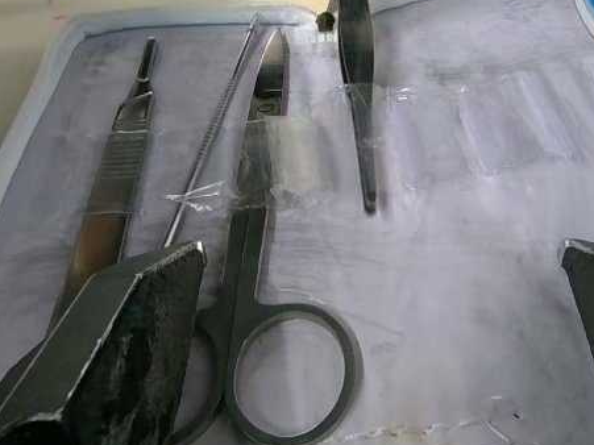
1. The thin probe at pixel column 204, row 146 is how far from the camera? A rough figure will do. Tell me briefly.
Its depth is about 0.13 m.
2. Give me the range from the camera to the flat handle at pixel column 120, row 198. A rough figure will do. Tell me briefly.
It's roughly 0.12 m from the lens.
3. i need the depth for the surface at column 297, row 196
A rough figure will do. Tell me briefly.
I'd say 0.12 m.
4. I'd like the distance from the camera to the surface at column 163, row 304. A rough figure will do. Tell me briefly.
0.08 m, roughly.
5. How far away does the surface at column 214, row 134 sit from the point where this was shot? A rough figure will do. Tell me briefly.
Maybe 0.13 m.
6. Between the surface at column 514, row 332 and the surface at column 129, row 232, what's closest to the camera? Tell me briefly.
The nearer one is the surface at column 514, row 332.
7. How far does the surface at column 42, row 109 lie from the point of view of this shot? A rough figure will do. Tell me briefly.
0.14 m or so.
